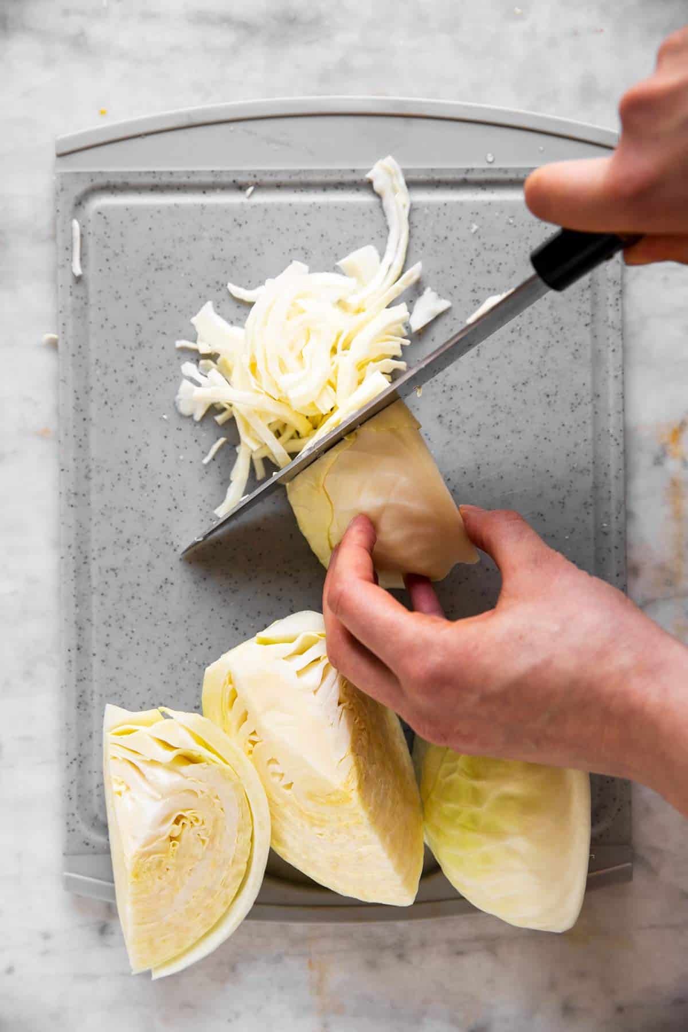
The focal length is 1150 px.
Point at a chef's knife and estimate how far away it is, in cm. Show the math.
Position in the image: (547, 276)
Edge pixels: (184, 551), (615, 235)
Size in the image = sqrt((615 - 184)**2 + (551 - 235)**2) = 534 px
Physical size ~ 21.4 cm
Depth = focal length * physical size / size in the image = 1150 * 21.4 / 534 = 46.1 cm
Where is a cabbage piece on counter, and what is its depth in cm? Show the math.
Position in the image: (323, 763)
Edge pixels: (253, 639), (403, 905)
Size in the image = sqrt((403 - 253)**2 + (905 - 639)**2) = 305 px
Physical size ~ 13.8 cm
Depth = focal length * physical size / size in the image = 1150 * 13.8 / 305 = 52.0 cm
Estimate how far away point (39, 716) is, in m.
0.583
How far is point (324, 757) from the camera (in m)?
0.505
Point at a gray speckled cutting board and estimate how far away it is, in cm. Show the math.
Position in the image: (151, 451)
Edge pixels: (108, 897), (417, 117)
Size in the image = sqrt((417 - 108)**2 + (897 - 117)**2) = 839 px
Physical size ~ 41.6 cm
Depth = focal length * physical size / size in the image = 1150 * 41.6 / 839 = 57.0 cm
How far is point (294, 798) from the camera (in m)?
0.515
